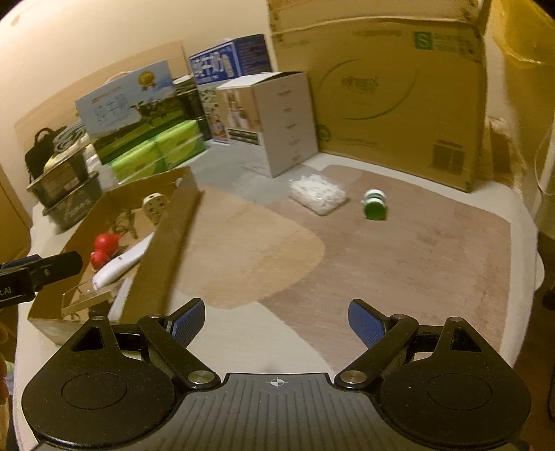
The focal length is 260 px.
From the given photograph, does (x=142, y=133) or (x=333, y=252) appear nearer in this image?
(x=333, y=252)

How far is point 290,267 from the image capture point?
0.308 m

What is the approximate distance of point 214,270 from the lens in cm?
32.8

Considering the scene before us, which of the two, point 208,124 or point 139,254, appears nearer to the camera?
point 139,254

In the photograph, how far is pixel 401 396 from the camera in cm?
4.7

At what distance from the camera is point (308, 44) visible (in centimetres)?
37.2

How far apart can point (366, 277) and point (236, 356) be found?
16.2 centimetres

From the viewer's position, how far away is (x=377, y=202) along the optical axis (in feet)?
1.064

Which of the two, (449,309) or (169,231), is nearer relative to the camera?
(449,309)

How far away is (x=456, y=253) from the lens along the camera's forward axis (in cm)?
26.5

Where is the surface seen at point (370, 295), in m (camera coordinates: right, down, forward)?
(0.100, 0.057, 0.257)

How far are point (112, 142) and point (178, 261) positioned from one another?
44.0cm

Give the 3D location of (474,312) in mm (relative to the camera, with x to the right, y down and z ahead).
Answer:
(206, 74, 204)

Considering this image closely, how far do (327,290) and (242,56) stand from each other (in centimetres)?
49.1

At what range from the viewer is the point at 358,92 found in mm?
377

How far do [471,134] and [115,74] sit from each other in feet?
6.163

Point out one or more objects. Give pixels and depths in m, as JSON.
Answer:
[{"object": "brown mat", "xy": [399, 263], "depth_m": 0.278}, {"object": "table", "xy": [242, 333], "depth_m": 0.254}, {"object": "green-and-white roll", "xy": [374, 204], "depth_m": 0.327}]

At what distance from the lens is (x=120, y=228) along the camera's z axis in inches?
17.87
